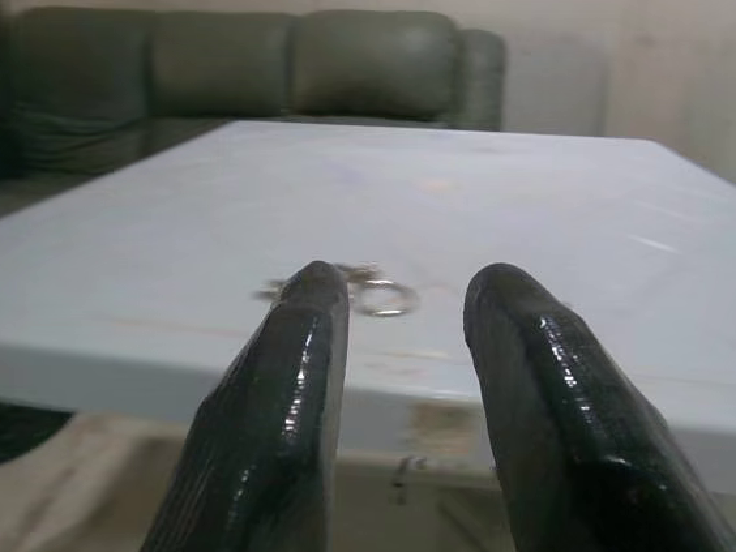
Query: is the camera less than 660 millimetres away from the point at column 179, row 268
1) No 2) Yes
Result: 2
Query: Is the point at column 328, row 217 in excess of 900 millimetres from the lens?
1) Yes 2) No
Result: 2
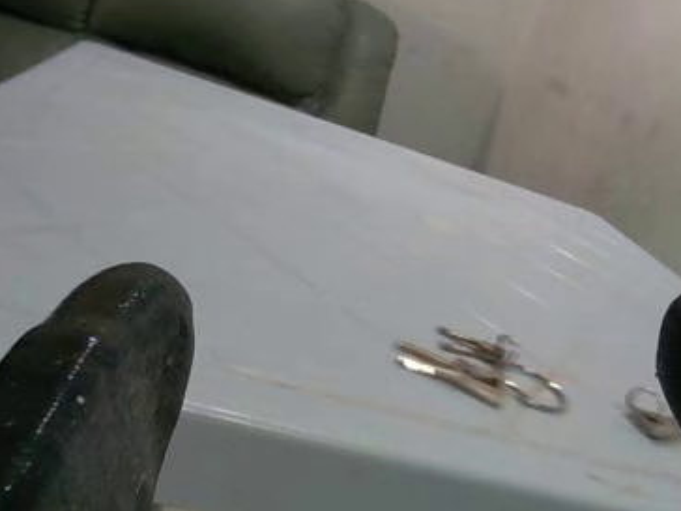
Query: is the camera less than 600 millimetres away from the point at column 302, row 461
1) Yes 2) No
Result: 1
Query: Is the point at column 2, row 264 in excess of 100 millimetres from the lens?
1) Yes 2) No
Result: 1
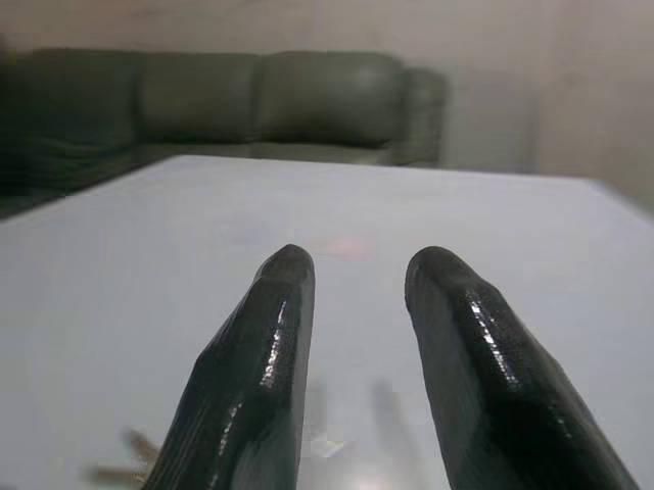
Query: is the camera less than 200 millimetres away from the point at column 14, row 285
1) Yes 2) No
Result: 2
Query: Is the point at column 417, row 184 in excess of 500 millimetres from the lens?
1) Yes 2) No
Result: 1
